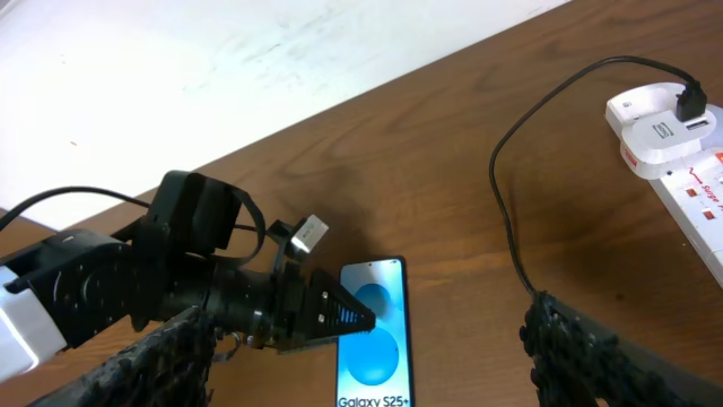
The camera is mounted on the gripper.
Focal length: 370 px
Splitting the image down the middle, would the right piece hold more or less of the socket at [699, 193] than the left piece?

more

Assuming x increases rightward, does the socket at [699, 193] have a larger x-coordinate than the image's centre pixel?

yes

